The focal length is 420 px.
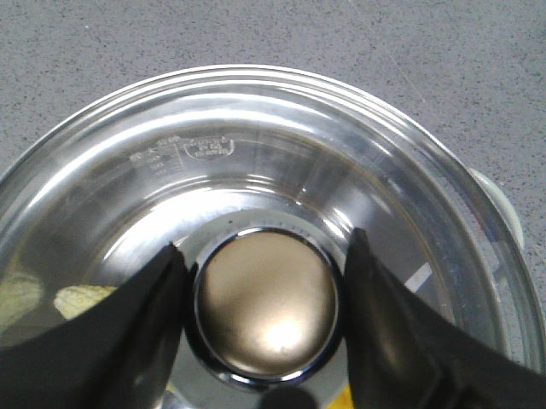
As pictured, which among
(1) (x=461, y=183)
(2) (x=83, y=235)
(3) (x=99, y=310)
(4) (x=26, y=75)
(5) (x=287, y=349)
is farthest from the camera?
(4) (x=26, y=75)

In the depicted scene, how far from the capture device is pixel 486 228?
0.607 ft

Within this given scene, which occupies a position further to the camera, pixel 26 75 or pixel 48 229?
pixel 26 75

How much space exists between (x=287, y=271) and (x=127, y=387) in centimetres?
4.7

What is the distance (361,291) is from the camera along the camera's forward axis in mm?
105

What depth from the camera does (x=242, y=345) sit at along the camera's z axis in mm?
103

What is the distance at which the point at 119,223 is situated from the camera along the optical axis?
24.0 centimetres

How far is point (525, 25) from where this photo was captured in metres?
0.42

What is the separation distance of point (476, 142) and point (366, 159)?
207 millimetres

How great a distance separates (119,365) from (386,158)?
16.1cm

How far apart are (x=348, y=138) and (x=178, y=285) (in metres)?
0.13

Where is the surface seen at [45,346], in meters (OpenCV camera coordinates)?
(-0.037, 0.026, 0.069)

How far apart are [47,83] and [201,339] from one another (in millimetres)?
338

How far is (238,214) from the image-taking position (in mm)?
124

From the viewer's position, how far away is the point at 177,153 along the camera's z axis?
224 mm

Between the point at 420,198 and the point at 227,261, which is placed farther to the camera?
the point at 420,198

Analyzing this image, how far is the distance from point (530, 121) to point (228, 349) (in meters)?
0.38

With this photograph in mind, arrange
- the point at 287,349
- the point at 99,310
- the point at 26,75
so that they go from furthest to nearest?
the point at 26,75 → the point at 287,349 → the point at 99,310

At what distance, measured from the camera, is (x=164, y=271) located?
3.88 inches

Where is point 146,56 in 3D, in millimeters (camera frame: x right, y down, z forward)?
(-115, -117, 381)

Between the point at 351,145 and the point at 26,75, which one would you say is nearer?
the point at 351,145

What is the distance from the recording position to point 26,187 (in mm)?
187

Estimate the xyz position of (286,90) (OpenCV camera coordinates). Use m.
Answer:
(0.006, -0.048, 0.210)
